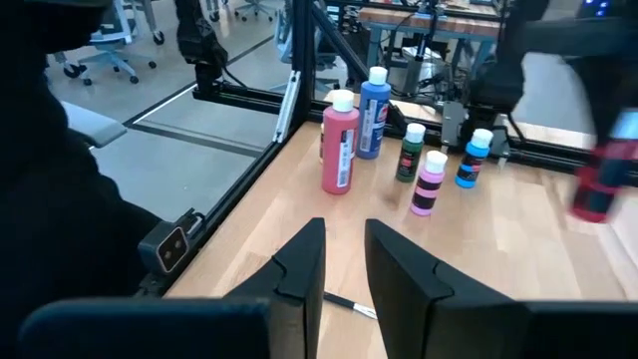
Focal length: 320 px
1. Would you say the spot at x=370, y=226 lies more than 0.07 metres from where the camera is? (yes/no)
yes
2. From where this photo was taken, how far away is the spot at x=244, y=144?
The spot at x=244, y=144 sits 2.19 metres from the camera.
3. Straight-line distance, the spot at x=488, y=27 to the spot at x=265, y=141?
Going straight from the spot at x=488, y=27 to the spot at x=265, y=141 covers 1.45 metres.
